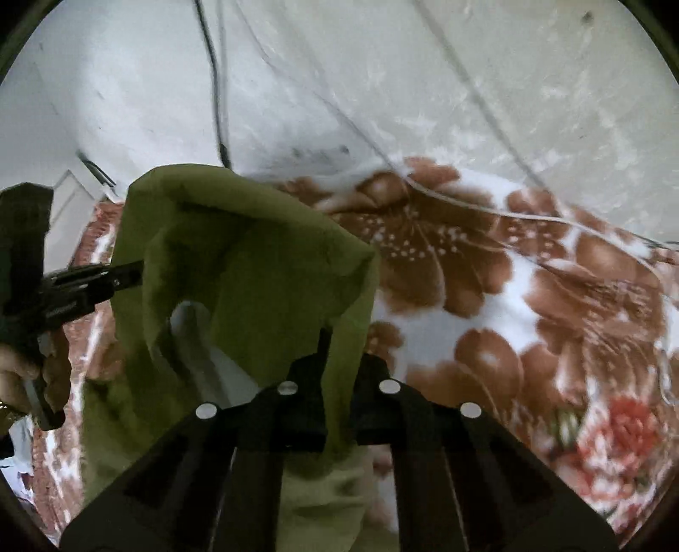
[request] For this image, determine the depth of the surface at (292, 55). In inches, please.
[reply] around 7.3 in
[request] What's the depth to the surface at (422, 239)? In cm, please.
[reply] around 23.0 cm
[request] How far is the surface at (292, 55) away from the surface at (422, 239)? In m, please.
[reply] around 0.224 m
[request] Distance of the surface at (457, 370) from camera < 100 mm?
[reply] no
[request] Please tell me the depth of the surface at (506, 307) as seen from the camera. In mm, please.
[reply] around 191 mm
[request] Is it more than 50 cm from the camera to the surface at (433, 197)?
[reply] no
